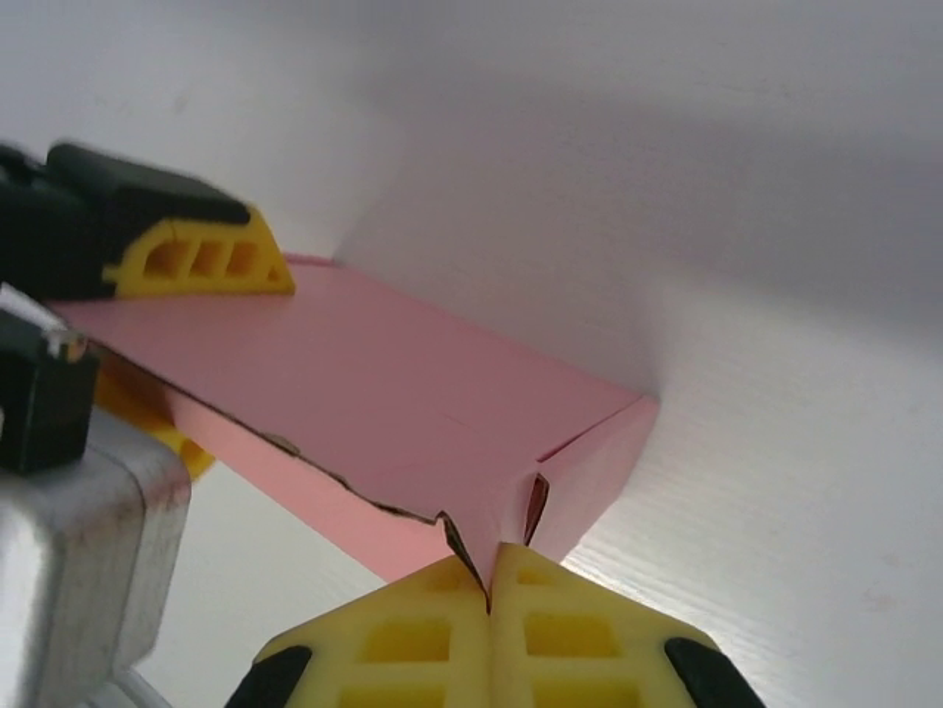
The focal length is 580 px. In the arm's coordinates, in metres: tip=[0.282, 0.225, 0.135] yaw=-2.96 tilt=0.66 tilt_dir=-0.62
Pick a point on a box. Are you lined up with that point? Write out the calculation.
Box: pixel (369, 382)
Where the gripper would land if lowered straight down: (550, 523)
Gap right in the image ≈ -0.039 m
Gap up in the image ≈ 0.029 m
Image right, in the arm's axes = (cos(yaw), sin(yaw)) = (cos(-2.96), sin(-2.96)) = (-0.984, -0.181)
Image up, in the arm's axes = (-sin(yaw), cos(yaw)) = (0.181, -0.984)
Move = gap right * image right + gap up * image up = -0.039 * (-0.984, -0.181) + 0.029 * (0.181, -0.984) = (0.044, -0.021) m
Target = tip + move = (0.282, 0.225) + (0.044, -0.021) = (0.326, 0.204) m
Distance to move = sqrt(0.044^2 + (-0.021)^2) = 0.049 m
Lined up (within 0.02 m)? 0.049 >= 0.02, so no
